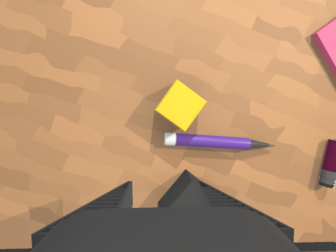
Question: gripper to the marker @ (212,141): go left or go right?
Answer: Hmm, right.

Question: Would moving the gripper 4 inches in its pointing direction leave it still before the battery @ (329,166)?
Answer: No.

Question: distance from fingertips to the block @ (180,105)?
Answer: It measures 7.5 centimeters.

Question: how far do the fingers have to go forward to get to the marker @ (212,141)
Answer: Looks like 6.5 centimeters.

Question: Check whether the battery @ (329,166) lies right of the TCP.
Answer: Yes.

